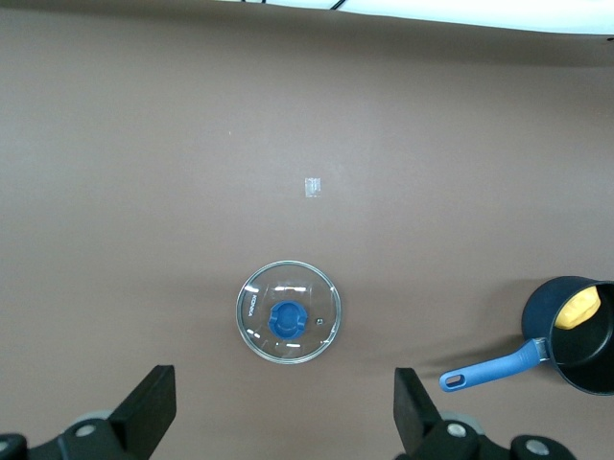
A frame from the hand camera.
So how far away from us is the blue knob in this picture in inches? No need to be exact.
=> 22
